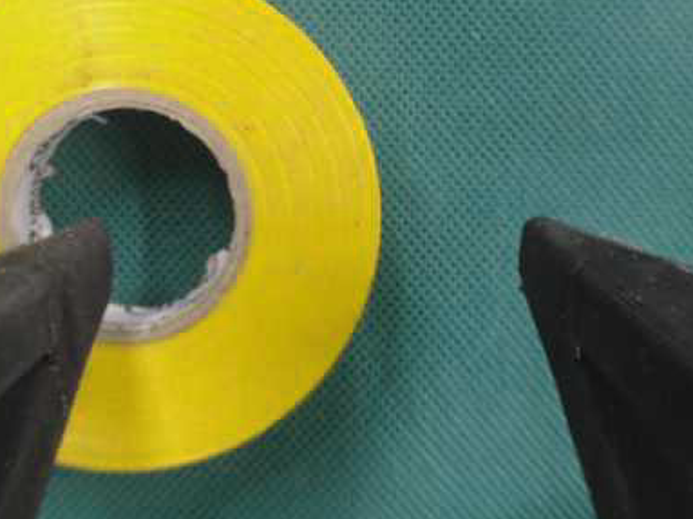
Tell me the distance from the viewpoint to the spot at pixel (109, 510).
Around 7.4 inches.
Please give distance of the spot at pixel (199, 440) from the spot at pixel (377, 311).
Around 1.6 inches.
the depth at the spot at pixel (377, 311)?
Around 7.3 inches.
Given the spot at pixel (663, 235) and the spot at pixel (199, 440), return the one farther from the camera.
The spot at pixel (663, 235).
